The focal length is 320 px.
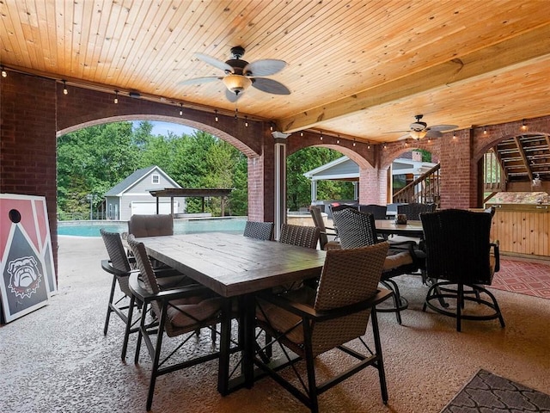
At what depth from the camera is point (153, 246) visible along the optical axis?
2.91 m

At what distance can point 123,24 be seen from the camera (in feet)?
9.36

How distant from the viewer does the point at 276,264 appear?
2.12 m

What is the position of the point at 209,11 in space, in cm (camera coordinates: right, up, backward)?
(-55, 162, -265)

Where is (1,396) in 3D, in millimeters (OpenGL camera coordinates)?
(-1650, -1142, -1912)

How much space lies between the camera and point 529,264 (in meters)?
5.40

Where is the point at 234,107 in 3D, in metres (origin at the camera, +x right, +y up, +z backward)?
(-0.71, 1.74, -5.55)

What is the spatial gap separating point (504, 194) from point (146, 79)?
779cm

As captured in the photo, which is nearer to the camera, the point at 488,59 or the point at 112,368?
the point at 112,368

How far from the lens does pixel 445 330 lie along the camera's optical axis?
9.21 feet

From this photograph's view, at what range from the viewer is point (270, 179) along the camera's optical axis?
640 centimetres

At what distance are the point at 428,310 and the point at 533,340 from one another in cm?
88

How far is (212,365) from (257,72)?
8.53 feet

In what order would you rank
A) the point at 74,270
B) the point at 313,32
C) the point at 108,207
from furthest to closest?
1. the point at 108,207
2. the point at 74,270
3. the point at 313,32

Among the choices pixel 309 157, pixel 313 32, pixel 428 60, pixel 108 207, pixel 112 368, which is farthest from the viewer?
pixel 309 157

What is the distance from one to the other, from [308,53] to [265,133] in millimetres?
2912

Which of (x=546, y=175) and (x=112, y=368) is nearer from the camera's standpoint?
(x=112, y=368)

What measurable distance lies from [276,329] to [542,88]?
519 cm

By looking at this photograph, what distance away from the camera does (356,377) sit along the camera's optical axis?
210 cm

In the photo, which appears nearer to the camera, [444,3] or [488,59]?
[444,3]

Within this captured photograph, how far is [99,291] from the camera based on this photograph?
4055mm

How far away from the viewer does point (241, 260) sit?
2262 millimetres

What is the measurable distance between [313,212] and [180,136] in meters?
23.4
